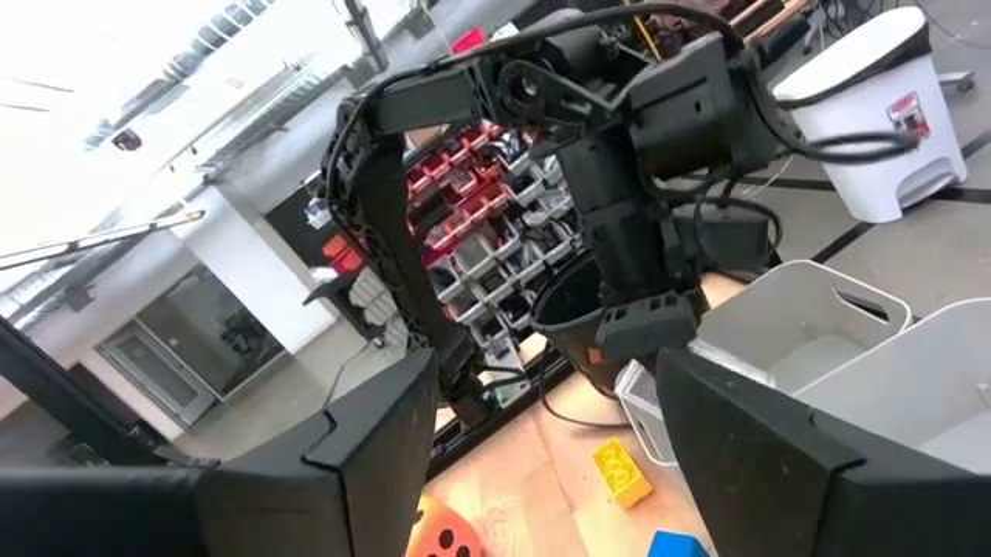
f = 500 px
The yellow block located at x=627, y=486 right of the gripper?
yes
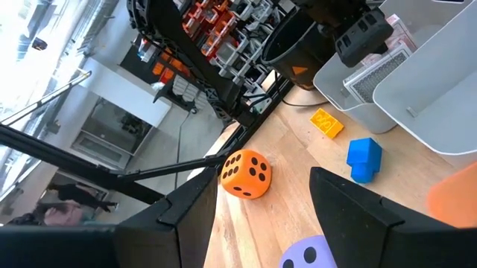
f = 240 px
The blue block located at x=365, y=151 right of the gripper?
yes
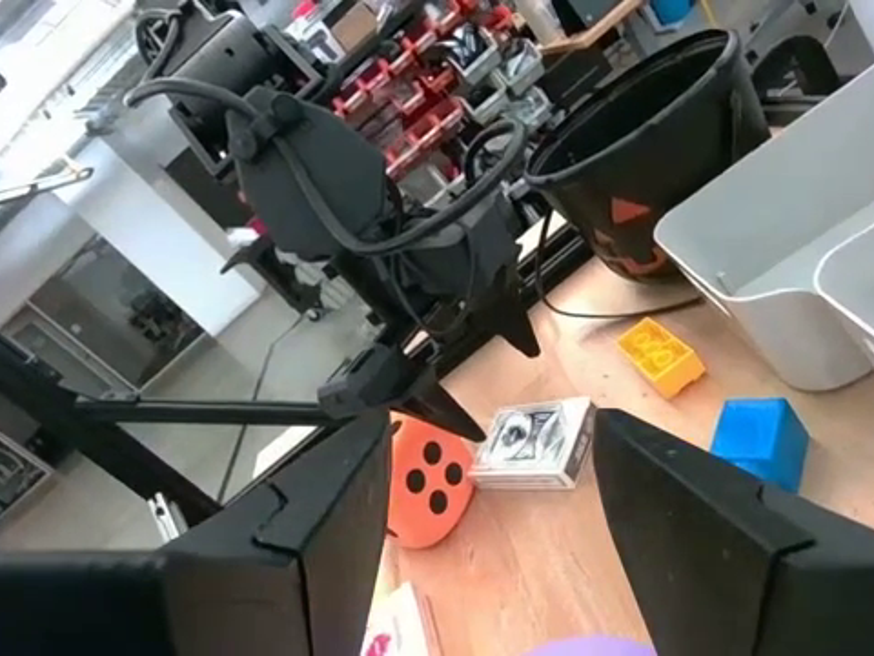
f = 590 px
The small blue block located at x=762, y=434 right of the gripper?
yes
